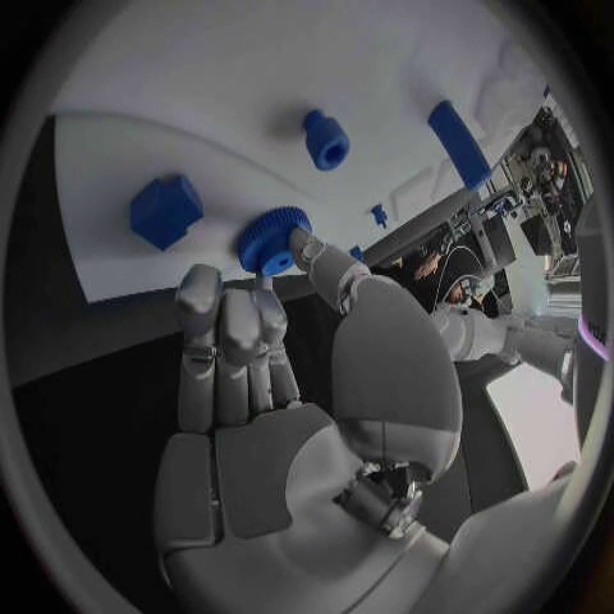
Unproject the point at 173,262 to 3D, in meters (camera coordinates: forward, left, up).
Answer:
(0.095, 0.087, 0.024)

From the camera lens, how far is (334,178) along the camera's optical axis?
3.52 inches

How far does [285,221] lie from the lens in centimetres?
11.1

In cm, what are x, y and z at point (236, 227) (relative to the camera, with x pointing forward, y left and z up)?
(10.1, 4.2, 4.1)

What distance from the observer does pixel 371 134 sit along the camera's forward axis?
6.4cm

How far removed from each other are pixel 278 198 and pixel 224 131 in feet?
0.20

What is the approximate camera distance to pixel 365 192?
12.8 cm

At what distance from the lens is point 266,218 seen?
0.10 meters

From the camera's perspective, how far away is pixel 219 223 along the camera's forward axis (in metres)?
0.09

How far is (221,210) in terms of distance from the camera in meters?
0.08

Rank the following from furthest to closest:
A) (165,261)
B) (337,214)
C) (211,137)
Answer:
(337,214) > (165,261) > (211,137)

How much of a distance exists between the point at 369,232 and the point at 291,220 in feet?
0.56

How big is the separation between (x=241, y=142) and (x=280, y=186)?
0.04 metres

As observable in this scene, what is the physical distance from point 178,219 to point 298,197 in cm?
7.3

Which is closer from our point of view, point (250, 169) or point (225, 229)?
point (250, 169)

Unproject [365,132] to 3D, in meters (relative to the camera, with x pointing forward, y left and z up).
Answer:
(0.062, -0.029, 0.065)

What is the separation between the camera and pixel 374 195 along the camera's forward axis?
13.8 cm

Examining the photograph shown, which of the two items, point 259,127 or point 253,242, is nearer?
point 259,127

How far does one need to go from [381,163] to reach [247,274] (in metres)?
0.15

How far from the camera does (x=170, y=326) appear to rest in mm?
215

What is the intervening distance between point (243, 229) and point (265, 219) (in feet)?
0.05

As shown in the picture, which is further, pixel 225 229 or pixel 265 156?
pixel 225 229

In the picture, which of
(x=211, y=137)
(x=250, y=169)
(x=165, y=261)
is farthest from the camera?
(x=165, y=261)
